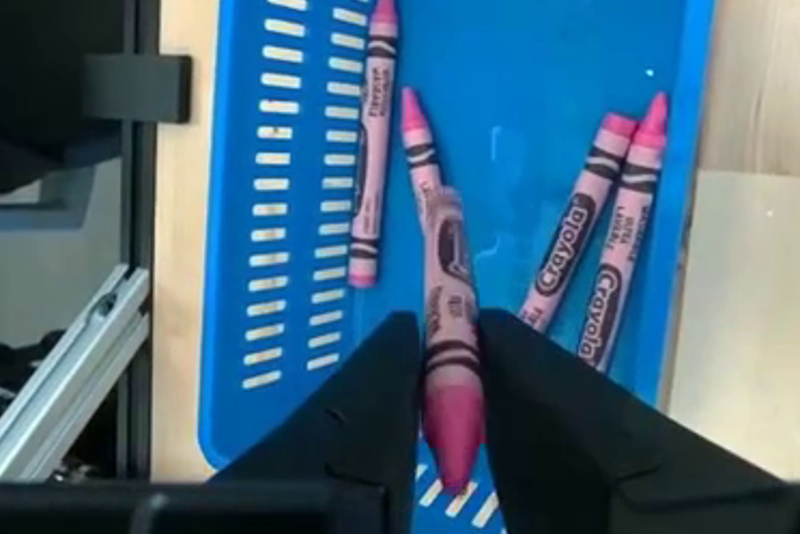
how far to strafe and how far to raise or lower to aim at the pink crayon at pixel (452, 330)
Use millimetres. 2 millimetres to the left / 6 millimetres up
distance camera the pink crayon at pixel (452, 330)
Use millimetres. 99 millimetres
